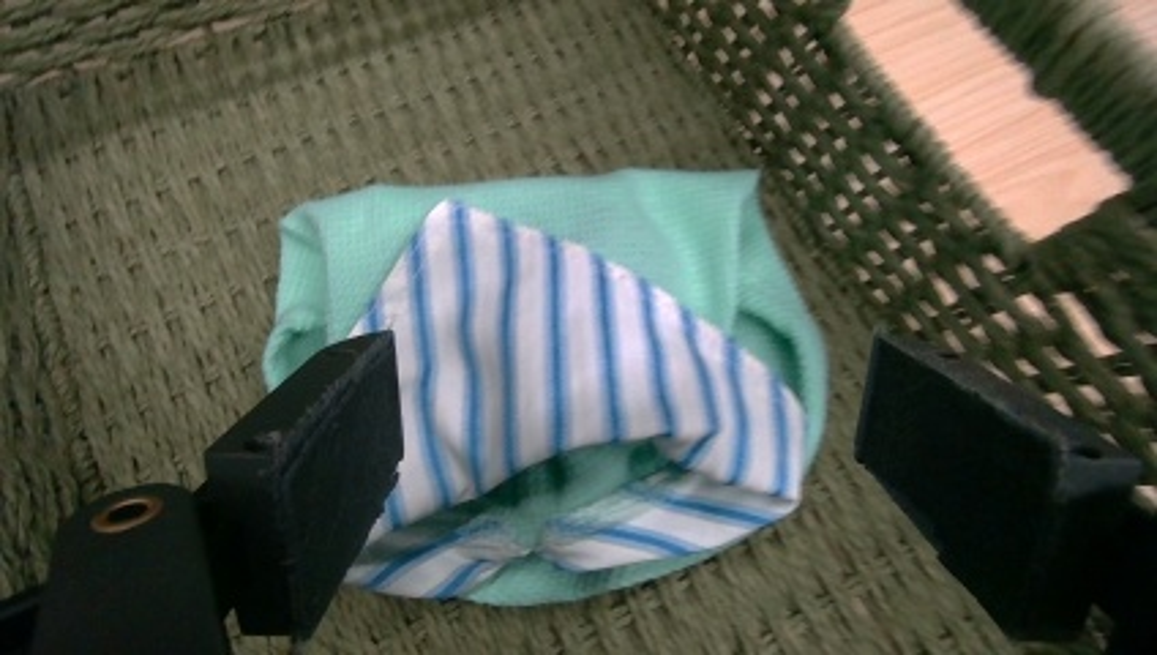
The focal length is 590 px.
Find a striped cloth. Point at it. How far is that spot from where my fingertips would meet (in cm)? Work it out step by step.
Where the fingertips would meet: pixel (629, 367), depth ≈ 11.4 cm
Striped cloth: pixel (560, 361), depth ≈ 16.2 cm
Ahead = object depth − fingertip depth = 16.2 − 11.4 = 4.8 cm
Right of the fingertips ≈ -1.5 cm
Down from the fingertips ≈ 0.2 cm
Distance = √(ahead² + right² + down²) = √(4.8² + (-1.5)² + 0.2²) = 5.0 cm
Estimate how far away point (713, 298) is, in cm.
19.0
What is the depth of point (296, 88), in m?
0.235
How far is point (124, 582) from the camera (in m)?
0.052
